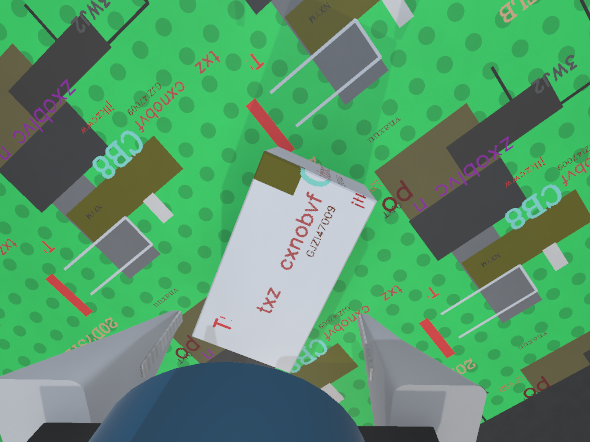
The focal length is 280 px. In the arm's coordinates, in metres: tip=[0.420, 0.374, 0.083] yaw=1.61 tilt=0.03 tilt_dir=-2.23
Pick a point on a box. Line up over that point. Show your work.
Box: at (283, 258)
Where the gripper would land: (280, 284)
Gap right in the image ≈ 0.002 m
Gap up in the image ≈ 0.015 m
Image right, in the arm's axes = (cos(yaw), sin(yaw)) = (cos(1.61), sin(1.61)) = (-0.039, 0.999)
Image up, in the arm's axes = (-sin(yaw), cos(yaw)) = (-0.999, -0.039)
Move = gap right × image right + gap up × image up = 0.002 × (-0.039, 0.999) + 0.015 × (-0.999, -0.039) = (-0.015, 0.001) m
Goal = tip + move = (0.420, 0.374) + (-0.015, 0.001) = (0.405, 0.375) m
Length of the move = √((-0.015)² + 0.001²) = 0.015 m
Already lined up (within 0.02 m)? 0.015 < 0.02, so yes
